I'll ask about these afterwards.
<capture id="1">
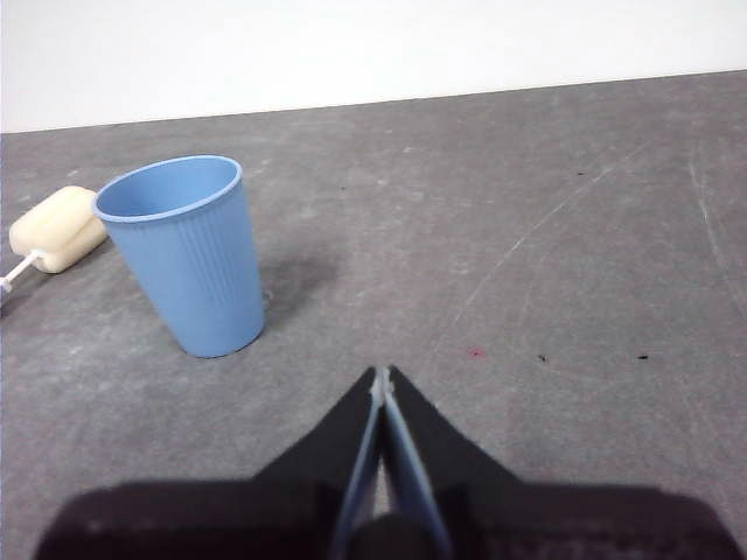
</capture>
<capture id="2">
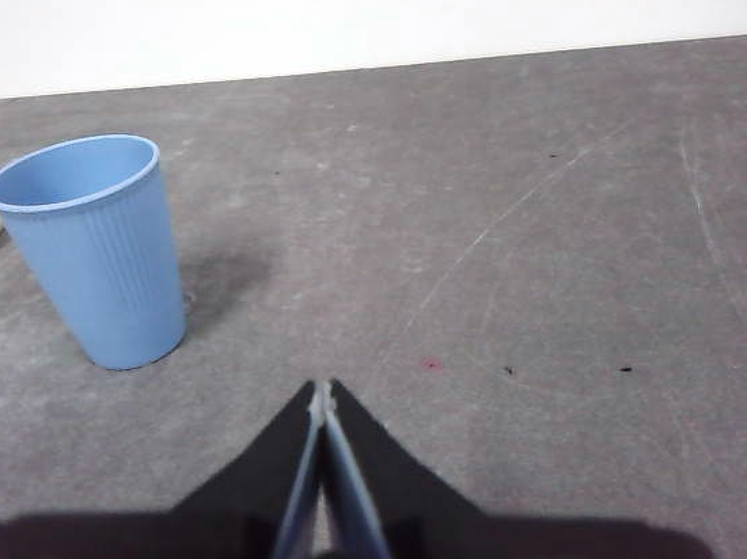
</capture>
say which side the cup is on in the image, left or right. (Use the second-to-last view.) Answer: left
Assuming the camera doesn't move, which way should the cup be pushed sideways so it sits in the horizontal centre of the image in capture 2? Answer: right
